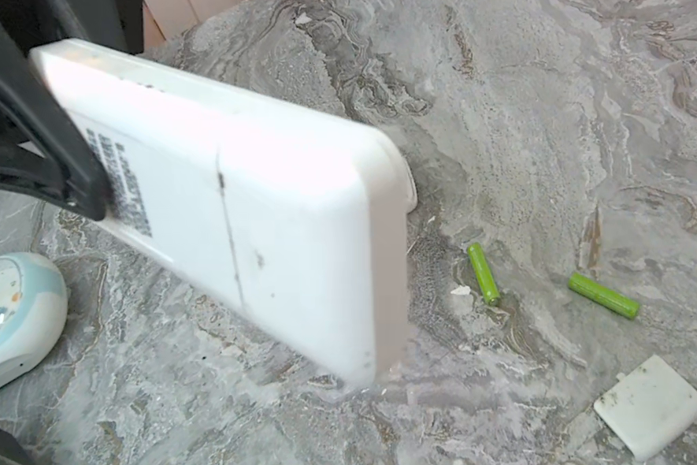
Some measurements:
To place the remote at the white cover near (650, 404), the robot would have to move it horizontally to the right in the image.
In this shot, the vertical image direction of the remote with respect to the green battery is up.
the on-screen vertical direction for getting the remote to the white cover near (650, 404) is down
